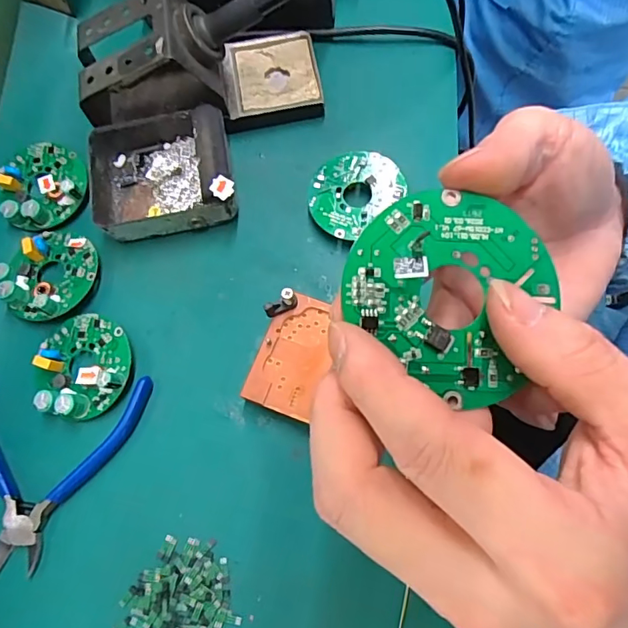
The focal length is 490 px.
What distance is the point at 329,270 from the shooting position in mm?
322

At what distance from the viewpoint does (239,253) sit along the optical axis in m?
0.329

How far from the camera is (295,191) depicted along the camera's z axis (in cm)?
34.2

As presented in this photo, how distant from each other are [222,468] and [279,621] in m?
0.086

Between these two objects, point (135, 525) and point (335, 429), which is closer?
point (335, 429)

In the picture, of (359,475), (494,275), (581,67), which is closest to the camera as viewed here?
(359,475)

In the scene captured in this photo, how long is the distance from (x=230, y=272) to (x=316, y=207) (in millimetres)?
72

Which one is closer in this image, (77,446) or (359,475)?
(359,475)

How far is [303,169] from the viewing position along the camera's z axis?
348 mm

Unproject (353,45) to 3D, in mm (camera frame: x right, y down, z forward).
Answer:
(31, -211, 381)

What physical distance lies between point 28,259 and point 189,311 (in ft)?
0.375

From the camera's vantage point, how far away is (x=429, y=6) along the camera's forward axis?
40.8 centimetres

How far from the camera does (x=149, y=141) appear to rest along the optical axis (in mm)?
352

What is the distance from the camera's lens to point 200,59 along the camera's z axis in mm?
317

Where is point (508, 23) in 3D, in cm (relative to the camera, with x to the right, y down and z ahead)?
(25.4, -37.9, 63.5)

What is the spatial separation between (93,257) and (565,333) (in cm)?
29.3

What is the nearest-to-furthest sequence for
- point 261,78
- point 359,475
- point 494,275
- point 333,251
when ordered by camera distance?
point 359,475, point 494,275, point 333,251, point 261,78

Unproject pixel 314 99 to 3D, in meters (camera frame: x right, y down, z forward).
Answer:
(0.000, -0.155, 0.350)

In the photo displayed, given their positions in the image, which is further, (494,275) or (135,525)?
(135,525)

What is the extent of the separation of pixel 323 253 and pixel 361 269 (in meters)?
0.183

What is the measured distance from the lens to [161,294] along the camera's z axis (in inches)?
12.63

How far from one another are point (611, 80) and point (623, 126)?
2.259 ft

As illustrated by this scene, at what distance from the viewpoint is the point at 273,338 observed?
28.9 centimetres
